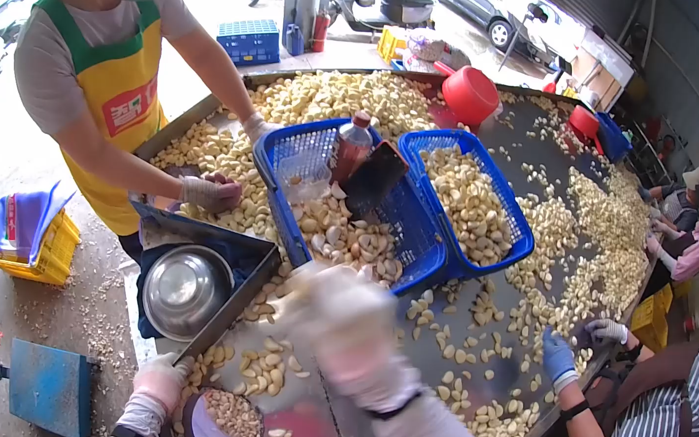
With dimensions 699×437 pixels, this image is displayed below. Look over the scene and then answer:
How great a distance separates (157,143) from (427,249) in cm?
69.1

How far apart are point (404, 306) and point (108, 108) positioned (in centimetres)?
72.4

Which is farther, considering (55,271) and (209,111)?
(55,271)

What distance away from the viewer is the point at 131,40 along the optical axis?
361mm

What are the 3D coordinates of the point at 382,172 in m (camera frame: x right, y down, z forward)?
(0.118, -0.161, 1.046)

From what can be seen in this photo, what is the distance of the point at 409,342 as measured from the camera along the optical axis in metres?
0.553

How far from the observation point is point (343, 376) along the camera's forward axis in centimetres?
27.5

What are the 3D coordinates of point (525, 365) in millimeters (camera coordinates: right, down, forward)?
(438, 333, 570)

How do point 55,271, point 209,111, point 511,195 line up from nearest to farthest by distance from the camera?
1. point 511,195
2. point 209,111
3. point 55,271

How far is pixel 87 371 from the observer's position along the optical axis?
837mm

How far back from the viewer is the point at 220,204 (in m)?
0.593

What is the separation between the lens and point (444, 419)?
29.2 cm

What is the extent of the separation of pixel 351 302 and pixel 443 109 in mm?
984

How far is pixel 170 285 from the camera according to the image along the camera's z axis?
46.4 centimetres

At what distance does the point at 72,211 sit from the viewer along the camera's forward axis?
122.9 cm

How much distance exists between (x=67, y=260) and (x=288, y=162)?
1458mm

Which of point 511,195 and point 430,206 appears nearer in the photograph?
point 430,206

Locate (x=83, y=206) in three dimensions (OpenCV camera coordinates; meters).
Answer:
(-1.580, -0.104, 1.285)

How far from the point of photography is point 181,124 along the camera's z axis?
2.291ft

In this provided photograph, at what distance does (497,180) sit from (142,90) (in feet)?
2.615

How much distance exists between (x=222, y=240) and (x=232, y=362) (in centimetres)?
23.1

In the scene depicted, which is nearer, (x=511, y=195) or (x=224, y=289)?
(x=224, y=289)

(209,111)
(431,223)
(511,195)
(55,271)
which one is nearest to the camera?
(431,223)
